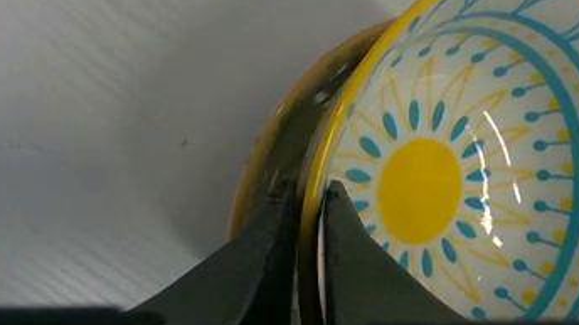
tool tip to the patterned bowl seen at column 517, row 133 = 3 inches
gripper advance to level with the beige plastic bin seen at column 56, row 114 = Not in the image
